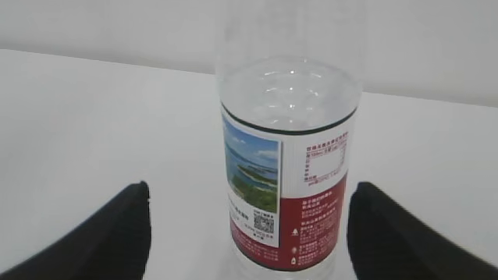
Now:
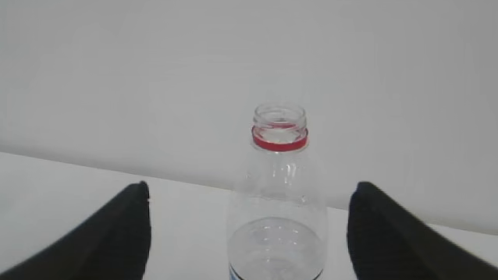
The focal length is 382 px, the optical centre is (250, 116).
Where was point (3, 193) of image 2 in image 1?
out of view
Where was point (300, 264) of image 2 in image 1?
[327, 92]
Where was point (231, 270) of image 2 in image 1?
[224, 113]
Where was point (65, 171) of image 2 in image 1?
[35, 58]
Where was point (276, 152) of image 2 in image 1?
out of view
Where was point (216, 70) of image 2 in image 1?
out of view
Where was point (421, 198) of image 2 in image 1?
[458, 73]
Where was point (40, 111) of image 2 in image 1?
out of view
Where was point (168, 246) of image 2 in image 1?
[155, 130]
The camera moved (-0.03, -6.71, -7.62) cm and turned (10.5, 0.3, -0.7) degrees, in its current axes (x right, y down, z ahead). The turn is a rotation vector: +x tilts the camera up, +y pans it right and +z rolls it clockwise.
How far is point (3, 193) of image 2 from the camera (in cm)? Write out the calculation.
Same point in image 1: out of view, so can't triangulate
Depth by eye ≈ 52.3 cm
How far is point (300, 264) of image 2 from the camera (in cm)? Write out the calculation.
Same point in image 1: (327, 92)
Lens distortion: small
Corrected for the turn = (327, 92) rotated by (-10.5, -0.3, 0.7) degrees = (325, 163)
Disparity in y = 163 - 264 = -101 px
Pixels from centre = 163 - 116 = 47 px
Depth = (focal length × move down - pixels from centre × move ahead) / disparity = (382 × (-6.71) - 47 × (-7.62)) / (-101) = (-2563.22 - (-358.14)) / (-101) = -2205.08 / (-101) = 21.8 cm
